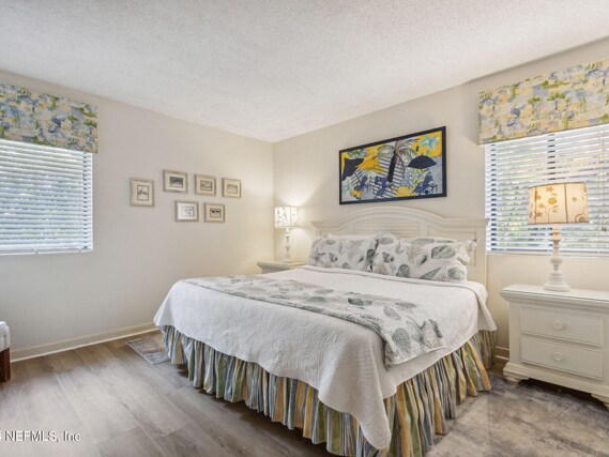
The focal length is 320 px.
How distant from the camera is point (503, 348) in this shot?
9.08 feet

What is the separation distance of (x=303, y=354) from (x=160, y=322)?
62.9 inches

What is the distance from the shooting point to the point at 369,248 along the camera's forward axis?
3.12 m

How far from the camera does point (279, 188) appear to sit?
15.9 feet

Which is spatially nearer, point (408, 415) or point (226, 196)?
point (408, 415)

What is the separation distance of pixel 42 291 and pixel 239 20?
2.88m

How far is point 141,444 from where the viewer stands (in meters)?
1.66

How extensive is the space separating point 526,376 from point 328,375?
168 cm

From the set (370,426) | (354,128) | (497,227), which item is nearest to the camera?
(370,426)

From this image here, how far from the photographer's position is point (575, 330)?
2046mm

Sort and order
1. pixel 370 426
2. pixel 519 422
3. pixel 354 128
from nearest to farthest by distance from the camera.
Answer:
pixel 370 426
pixel 519 422
pixel 354 128

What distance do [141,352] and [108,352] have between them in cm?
31

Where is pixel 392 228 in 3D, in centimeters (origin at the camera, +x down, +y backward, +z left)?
(0, -341, -94)

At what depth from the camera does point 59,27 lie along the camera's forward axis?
6.95 ft

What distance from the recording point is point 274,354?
1.70 m

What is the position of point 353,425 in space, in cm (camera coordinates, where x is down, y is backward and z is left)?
(89, -144, -22)

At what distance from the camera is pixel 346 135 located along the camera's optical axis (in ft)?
13.0

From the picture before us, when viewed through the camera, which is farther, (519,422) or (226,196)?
(226,196)

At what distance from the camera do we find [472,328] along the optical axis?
7.17 ft

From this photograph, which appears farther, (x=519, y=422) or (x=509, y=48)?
(x=509, y=48)

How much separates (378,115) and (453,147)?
979 mm

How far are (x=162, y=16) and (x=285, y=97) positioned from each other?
4.73 feet

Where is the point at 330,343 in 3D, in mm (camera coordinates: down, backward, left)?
(532, -1481, -119)
